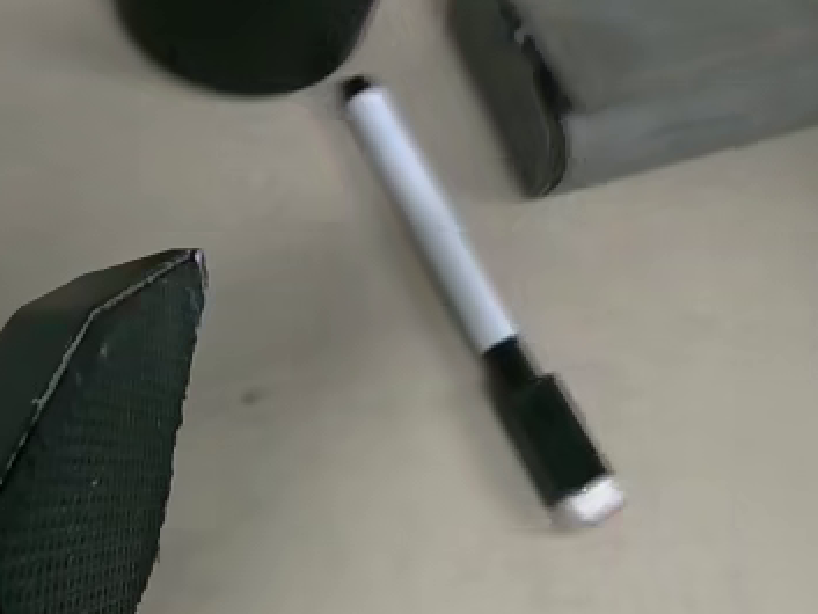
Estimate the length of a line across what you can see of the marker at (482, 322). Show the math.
Actual size ≈ 11.2 cm
Endpoints: (344, 84), (597, 521)
Size in pixels = √((597 - 344)² + (521 - 84)²) = 505 px
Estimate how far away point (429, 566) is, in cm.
17.7
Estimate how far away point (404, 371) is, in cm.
19.5
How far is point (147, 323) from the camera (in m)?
0.09
